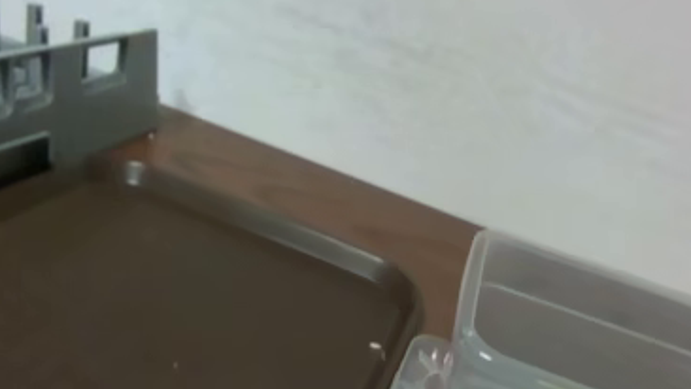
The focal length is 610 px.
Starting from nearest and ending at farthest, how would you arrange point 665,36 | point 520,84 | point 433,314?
point 433,314
point 665,36
point 520,84

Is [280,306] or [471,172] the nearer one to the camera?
[280,306]

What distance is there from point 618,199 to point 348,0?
12.24 inches

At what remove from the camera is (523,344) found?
0.382 meters

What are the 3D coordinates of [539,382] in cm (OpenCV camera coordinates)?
(9.2, 8.9, 28.3)

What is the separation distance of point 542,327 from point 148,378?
23.3cm

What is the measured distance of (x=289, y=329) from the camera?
0.390 m

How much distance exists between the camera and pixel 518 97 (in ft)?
1.855

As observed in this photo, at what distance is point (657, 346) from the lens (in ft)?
1.169

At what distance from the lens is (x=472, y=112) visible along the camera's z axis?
0.582 meters

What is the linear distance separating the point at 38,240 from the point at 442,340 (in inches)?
10.97

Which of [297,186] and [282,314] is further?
[297,186]

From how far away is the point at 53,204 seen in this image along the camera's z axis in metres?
0.452

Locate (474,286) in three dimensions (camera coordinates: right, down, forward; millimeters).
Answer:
(63, 45, 296)

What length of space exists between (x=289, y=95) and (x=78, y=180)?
234 mm

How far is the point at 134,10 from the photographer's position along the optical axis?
2.205 feet

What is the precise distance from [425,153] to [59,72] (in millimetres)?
331

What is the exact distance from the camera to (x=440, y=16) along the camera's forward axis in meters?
0.568

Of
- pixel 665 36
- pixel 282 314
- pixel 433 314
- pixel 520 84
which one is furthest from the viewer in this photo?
pixel 520 84

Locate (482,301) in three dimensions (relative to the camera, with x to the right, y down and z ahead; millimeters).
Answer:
(83, 65, 367)

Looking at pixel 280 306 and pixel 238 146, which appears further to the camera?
pixel 238 146

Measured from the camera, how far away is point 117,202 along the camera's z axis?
0.477m

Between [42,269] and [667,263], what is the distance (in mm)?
522
